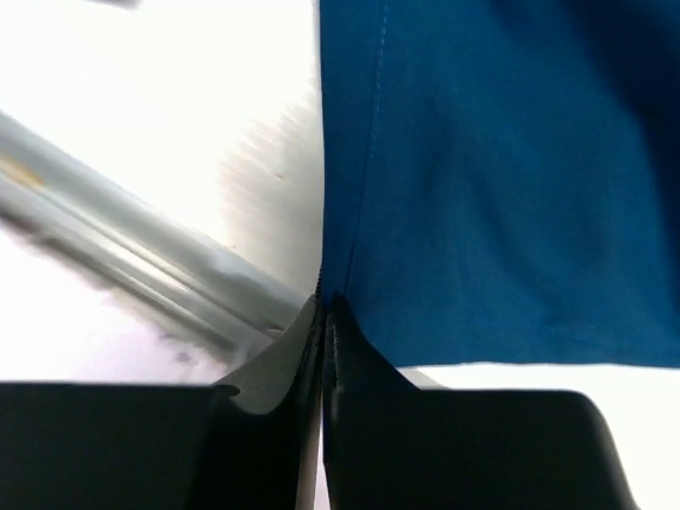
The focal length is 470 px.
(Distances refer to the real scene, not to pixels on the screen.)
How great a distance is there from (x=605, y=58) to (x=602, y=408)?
0.474 feet

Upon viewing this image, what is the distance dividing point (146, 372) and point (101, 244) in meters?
0.058

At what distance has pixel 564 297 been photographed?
0.163 m

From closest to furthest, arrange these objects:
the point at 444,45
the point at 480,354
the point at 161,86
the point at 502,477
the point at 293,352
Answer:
1. the point at 502,477
2. the point at 293,352
3. the point at 444,45
4. the point at 161,86
5. the point at 480,354

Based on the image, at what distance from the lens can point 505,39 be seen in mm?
127

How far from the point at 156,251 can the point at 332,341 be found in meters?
0.100

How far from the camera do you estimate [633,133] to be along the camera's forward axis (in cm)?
13.6

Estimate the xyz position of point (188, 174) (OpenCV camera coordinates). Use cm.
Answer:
(-5.3, -2.8, 16.3)

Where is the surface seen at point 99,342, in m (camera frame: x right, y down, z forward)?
(-0.099, 0.036, 0.192)

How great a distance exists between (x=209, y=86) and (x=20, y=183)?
0.080 meters

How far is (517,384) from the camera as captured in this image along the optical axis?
0.193 metres

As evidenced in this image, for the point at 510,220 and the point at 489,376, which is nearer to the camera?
the point at 510,220

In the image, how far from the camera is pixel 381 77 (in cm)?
13.7

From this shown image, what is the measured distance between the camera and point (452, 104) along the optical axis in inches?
5.44

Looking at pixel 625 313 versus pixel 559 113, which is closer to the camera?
pixel 559 113

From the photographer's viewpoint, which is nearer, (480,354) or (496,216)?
(496,216)

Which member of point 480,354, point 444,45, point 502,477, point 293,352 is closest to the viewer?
point 502,477

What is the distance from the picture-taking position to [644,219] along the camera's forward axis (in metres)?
0.146

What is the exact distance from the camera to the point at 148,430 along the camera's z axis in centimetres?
3.2

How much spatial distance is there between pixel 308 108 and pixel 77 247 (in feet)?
0.335

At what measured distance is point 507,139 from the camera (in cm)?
14.1

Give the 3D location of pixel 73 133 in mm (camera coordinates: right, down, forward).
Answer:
(-91, -41, 159)

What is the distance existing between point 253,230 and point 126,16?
3.07 inches
